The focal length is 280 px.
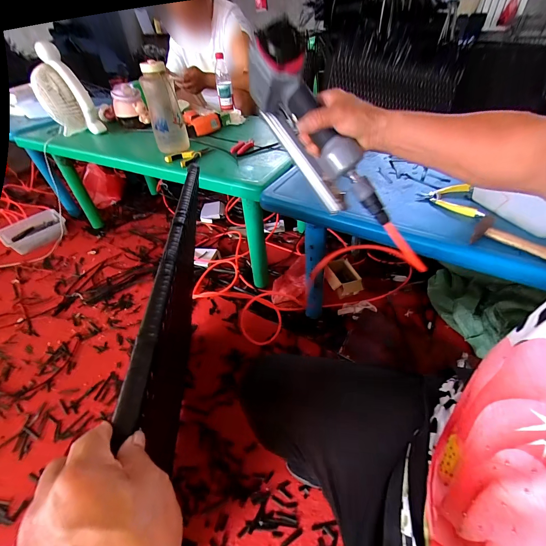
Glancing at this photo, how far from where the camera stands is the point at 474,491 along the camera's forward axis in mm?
187

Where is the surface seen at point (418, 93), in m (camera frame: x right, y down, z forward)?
(0.726, -0.895, 1.379)

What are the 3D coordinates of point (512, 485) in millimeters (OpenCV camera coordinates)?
(139, 123, 162)

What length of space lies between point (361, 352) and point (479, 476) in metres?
0.733

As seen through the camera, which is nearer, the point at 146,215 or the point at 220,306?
the point at 220,306

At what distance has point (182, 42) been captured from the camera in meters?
1.729

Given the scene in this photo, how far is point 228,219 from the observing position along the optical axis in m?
1.594

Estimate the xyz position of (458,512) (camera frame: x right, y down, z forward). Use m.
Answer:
(0.130, 0.167, 0.195)

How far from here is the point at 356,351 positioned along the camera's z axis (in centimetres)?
89.8

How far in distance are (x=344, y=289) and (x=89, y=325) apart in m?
0.972

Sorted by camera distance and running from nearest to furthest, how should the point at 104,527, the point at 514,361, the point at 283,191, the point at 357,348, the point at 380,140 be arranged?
the point at 104,527 → the point at 514,361 → the point at 380,140 → the point at 283,191 → the point at 357,348

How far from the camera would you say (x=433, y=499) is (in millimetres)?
230

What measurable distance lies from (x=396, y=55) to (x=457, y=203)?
40.73 inches

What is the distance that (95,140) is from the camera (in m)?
1.214

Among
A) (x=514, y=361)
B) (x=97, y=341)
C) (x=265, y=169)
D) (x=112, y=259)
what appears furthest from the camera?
(x=112, y=259)

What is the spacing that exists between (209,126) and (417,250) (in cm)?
91.7

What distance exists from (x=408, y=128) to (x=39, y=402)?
1159 mm

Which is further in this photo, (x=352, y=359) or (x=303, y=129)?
(x=352, y=359)

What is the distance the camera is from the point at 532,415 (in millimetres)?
174

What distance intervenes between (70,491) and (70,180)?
1.694m

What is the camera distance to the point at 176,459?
72.0cm

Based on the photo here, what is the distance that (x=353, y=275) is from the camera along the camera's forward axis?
44.61 inches

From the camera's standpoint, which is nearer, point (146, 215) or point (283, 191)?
point (283, 191)
